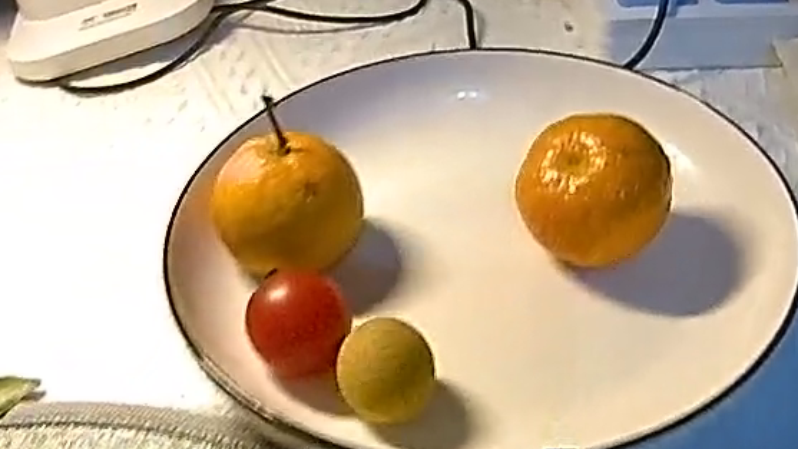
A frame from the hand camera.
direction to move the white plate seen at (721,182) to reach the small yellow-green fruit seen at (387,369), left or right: left
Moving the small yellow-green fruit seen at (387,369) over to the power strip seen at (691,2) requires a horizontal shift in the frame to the right.
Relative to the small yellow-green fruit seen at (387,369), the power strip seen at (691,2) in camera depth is farther.
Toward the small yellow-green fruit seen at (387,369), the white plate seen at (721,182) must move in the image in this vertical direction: down.
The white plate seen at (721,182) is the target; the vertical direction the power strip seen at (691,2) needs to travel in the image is down.
